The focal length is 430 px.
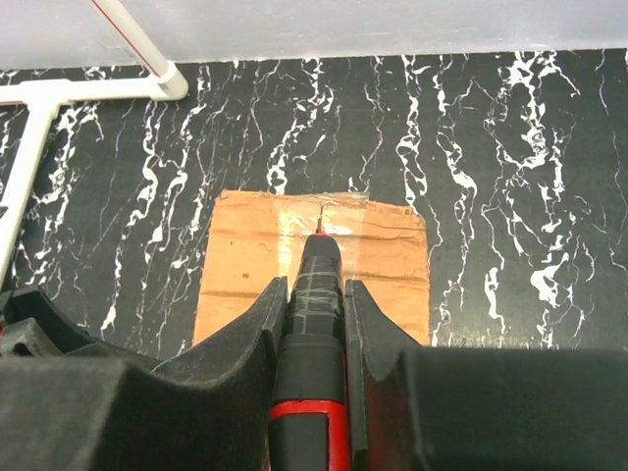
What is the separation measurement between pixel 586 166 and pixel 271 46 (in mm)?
409

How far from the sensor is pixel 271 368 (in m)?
0.10

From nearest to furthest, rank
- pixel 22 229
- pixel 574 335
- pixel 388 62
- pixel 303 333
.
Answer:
1. pixel 303 333
2. pixel 574 335
3. pixel 388 62
4. pixel 22 229

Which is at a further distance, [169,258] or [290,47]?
[290,47]

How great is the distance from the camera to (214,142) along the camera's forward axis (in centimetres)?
55.3

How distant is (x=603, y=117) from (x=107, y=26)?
620 mm

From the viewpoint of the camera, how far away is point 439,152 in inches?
19.13

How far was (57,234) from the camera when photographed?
0.56 metres

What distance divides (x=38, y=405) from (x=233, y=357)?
2.00 inches

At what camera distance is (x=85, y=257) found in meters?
0.54

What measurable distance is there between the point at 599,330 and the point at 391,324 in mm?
398

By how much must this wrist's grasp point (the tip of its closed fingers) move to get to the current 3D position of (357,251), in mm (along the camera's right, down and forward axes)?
(24, -10, 92)

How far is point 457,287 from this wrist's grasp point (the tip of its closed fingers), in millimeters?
323

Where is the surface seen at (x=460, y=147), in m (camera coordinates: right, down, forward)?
(0.170, -0.101, 0.482)

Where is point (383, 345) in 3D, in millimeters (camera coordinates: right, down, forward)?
(14, 23, 86)

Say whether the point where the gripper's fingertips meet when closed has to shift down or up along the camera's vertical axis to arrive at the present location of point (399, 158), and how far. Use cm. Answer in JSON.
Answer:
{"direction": "up", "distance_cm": 10.9}

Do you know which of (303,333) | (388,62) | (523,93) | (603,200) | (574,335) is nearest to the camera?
(303,333)

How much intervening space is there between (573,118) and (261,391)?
1.676 ft

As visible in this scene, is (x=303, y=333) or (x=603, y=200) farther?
(x=603, y=200)

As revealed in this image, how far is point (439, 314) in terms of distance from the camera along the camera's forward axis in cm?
43.0

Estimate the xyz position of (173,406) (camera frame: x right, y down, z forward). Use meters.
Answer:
(-0.015, 0.018, 0.046)

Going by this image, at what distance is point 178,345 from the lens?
0.48m

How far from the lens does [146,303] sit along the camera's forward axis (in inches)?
19.80

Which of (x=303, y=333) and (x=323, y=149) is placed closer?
(x=303, y=333)

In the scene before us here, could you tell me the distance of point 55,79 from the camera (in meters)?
0.61

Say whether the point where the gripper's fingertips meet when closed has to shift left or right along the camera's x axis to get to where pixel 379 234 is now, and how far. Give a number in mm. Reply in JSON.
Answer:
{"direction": "right", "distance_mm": 37}

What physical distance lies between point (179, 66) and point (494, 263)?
492mm
